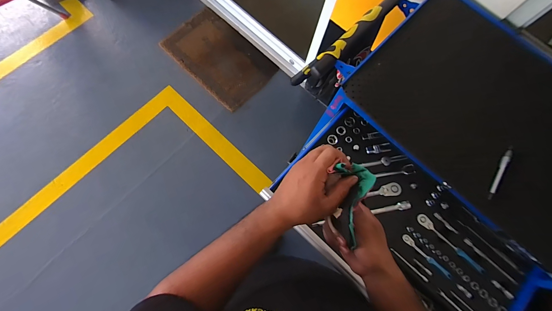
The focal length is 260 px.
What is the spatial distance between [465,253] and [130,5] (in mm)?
2268

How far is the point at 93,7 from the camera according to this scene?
1781 mm

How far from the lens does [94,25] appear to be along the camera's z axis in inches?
68.69

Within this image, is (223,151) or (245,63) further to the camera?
(245,63)

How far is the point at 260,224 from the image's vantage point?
1.235 feet

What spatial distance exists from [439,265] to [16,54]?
8.035 ft

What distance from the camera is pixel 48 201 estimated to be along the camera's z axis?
4.912 ft

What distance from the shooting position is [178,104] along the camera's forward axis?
159.4 cm

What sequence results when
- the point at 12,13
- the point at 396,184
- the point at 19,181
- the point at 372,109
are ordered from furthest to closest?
1. the point at 12,13
2. the point at 19,181
3. the point at 396,184
4. the point at 372,109

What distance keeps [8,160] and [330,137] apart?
195.5 centimetres

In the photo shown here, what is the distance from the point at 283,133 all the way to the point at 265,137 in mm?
132

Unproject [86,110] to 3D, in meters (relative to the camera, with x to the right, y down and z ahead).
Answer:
(-1.247, -0.293, 1.665)

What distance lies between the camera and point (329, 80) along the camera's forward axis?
850 mm

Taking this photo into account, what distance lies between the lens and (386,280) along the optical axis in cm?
38.6

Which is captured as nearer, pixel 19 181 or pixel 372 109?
pixel 372 109

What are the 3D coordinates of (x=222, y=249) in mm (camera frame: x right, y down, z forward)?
(-78, 135, 376)

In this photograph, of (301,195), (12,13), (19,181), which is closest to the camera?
(301,195)

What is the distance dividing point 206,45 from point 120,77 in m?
0.621

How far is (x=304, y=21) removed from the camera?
1.663 meters

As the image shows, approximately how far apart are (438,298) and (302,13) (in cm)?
161.3

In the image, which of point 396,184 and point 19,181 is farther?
point 19,181

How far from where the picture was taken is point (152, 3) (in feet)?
5.901

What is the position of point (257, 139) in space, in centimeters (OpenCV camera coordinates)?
(-11.6, -10.0, 162.4)
